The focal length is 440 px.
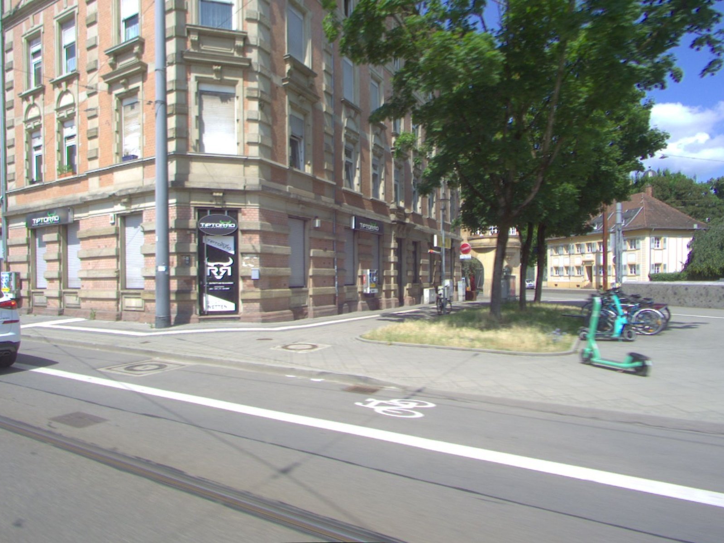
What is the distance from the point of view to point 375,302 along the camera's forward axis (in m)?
21.3

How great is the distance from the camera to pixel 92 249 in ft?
48.3

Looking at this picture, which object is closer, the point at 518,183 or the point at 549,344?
the point at 549,344

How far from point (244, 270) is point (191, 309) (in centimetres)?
189

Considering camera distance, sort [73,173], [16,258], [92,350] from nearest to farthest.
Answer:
[92,350], [73,173], [16,258]

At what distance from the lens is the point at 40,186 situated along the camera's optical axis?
648 inches

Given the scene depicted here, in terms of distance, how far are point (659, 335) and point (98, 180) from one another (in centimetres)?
1763

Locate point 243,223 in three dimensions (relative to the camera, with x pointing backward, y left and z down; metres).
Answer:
(-13.34, 3.61, -1.41)

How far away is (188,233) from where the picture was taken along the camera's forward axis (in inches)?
508

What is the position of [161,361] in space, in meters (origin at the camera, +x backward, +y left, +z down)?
(-8.51, 3.97, 1.71)

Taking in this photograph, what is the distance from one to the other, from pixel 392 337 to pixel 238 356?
378 cm

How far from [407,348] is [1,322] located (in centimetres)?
736

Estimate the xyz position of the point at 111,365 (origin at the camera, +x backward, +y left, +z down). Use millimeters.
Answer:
(-7931, 4646, 1683)

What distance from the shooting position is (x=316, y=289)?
1628 cm

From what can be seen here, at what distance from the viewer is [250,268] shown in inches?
527

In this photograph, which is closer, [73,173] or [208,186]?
[208,186]

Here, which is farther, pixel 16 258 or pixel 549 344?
pixel 16 258

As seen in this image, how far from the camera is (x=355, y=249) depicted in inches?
778

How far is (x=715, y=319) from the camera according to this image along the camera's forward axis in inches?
708

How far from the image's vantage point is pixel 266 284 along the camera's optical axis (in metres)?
13.8

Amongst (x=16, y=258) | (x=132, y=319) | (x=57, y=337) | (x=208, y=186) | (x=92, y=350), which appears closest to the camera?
(x=92, y=350)

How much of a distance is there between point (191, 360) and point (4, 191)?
1555cm

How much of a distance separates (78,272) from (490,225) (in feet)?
50.6
